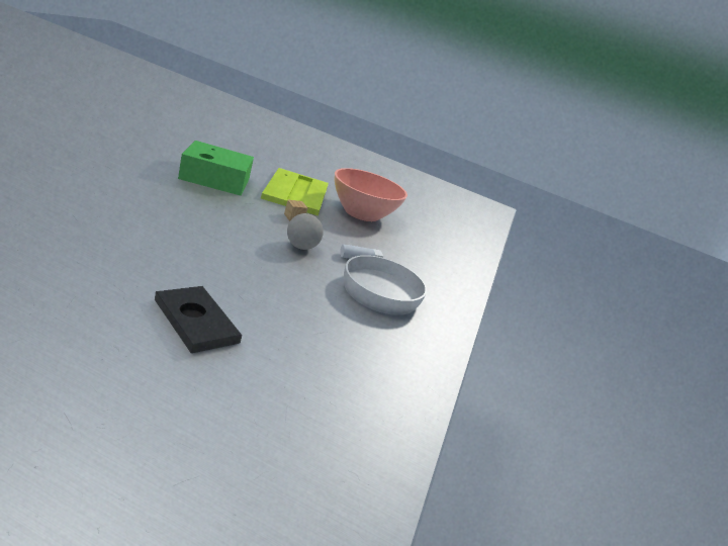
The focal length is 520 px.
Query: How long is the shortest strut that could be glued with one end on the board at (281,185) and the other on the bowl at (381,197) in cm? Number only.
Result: 2
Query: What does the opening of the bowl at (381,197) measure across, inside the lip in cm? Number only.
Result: 11
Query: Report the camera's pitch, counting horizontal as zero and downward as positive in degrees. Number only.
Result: 26
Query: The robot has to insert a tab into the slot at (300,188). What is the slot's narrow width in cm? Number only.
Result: 2
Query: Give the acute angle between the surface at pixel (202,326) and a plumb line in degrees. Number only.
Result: 90
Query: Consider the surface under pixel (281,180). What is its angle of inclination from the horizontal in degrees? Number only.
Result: 0
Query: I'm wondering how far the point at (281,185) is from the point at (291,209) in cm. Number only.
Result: 10
